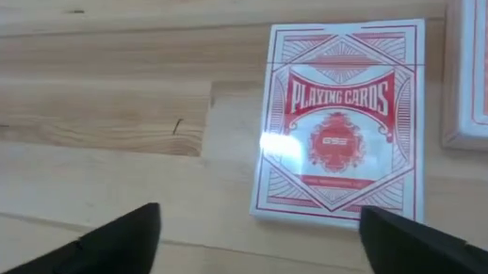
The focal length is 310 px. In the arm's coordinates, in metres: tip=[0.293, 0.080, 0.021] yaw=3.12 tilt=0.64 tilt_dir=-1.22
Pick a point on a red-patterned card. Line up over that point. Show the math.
Red-patterned card: pixel (340, 159)
Going straight down, the gripper lands at: (272, 219)
Gap right in the picture ≈ 0.028 m
Gap up in the picture ≈ 0.024 m
Picture right, in the arm's axes = (cos(yaw), sin(yaw)) = (cos(3.12), sin(3.12)) = (-1.000, 0.022)
Picture up, in the arm's axes = (-sin(yaw), cos(yaw)) = (-0.022, -1.000)
Move = gap right · picture right + gap up · picture up = 0.028 · (-1.000, 0.022) + 0.024 · (-0.022, -1.000) = (-0.029, -0.023) m
New position = tip + move = (0.293, 0.080) + (-0.029, -0.023) = (0.264, 0.057) m
Length of the move = √((-0.029)² + (-0.023)²) = 0.037 m
Already lined up (within 0.02 m)? 0.037 ≥ 0.02, so no
